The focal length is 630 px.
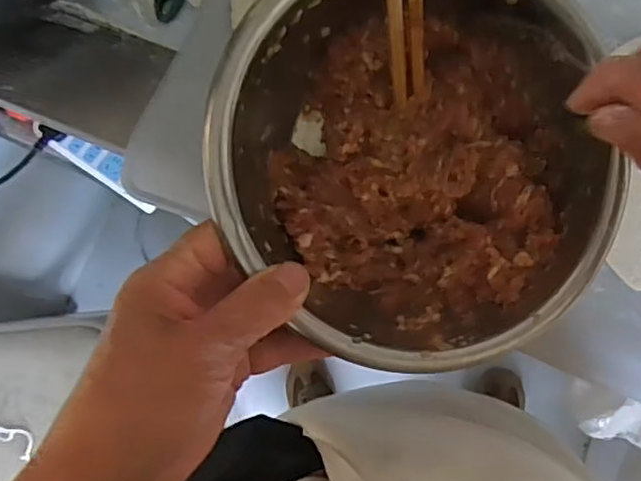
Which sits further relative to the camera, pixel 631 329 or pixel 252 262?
pixel 631 329

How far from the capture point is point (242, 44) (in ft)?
0.878

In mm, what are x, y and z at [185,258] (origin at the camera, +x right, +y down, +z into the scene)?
(-54, 8, 275)

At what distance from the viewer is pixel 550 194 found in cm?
33.4

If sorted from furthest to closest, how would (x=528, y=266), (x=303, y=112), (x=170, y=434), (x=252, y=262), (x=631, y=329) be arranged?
(x=631, y=329), (x=303, y=112), (x=528, y=266), (x=252, y=262), (x=170, y=434)

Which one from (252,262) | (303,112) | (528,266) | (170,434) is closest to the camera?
(170,434)

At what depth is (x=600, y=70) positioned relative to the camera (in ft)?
0.743

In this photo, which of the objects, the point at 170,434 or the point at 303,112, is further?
the point at 303,112

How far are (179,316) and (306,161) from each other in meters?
0.129

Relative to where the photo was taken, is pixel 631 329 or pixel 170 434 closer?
pixel 170 434

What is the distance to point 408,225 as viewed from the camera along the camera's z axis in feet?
1.116

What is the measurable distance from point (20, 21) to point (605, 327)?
1.449 ft

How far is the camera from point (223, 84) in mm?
269

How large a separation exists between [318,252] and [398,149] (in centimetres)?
6.8

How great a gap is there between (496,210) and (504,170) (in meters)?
0.023

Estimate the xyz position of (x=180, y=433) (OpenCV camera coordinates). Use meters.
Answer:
(-0.051, 0.073, 0.249)

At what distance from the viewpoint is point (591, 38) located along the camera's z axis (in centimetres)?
28.0

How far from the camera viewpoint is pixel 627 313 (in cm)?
39.7

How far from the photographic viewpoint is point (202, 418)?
255 mm

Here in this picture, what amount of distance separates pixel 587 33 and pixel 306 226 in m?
0.167

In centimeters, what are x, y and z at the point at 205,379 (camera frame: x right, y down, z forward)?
(-4.1, 5.2, 24.6)

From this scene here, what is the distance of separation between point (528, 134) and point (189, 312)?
0.671ft

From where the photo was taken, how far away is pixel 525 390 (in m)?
1.190
